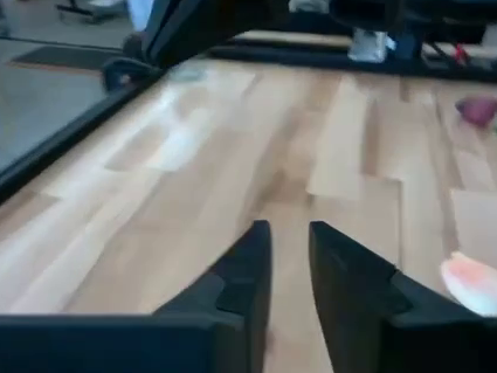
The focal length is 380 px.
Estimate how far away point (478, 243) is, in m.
0.305
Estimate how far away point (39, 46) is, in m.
3.339
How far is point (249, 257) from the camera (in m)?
0.079
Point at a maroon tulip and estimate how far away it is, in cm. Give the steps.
Location: (478, 109)
Edges: (477, 95), (477, 126)
Size in pixels = 126 - 95 = 31 px
True size ≈ 3.9 cm
Distance = focal length · true size / size in pixels = 380 · 3.9 / 31 = 47.8 cm
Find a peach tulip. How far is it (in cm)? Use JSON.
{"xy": [478, 282], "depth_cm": 24.1}
